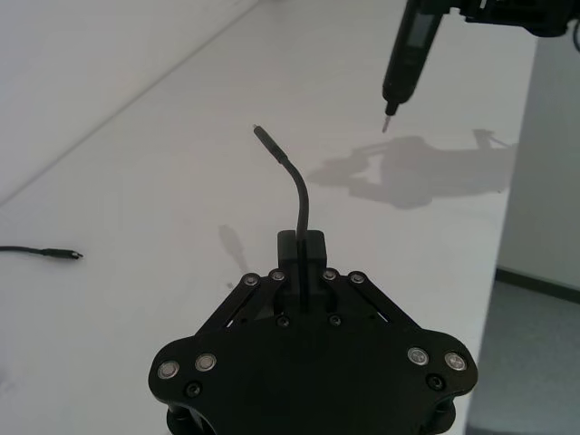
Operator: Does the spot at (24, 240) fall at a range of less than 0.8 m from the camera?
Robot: Yep
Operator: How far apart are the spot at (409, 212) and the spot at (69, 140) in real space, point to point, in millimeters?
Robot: The spot at (409, 212) and the spot at (69, 140) are 447 mm apart.
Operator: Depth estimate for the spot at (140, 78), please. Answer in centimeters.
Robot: The z-distance from the camera to the spot at (140, 78) is 56.2 cm.
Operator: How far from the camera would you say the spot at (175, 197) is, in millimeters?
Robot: Relative to the camera, the spot at (175, 197) sits at a depth of 373 mm.
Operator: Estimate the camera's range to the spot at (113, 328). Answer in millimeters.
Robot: Relative to the camera, the spot at (113, 328) sits at a depth of 280 mm.
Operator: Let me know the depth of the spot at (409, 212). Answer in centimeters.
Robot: From the viewpoint of this photo, the spot at (409, 212) is 29.1 cm away.
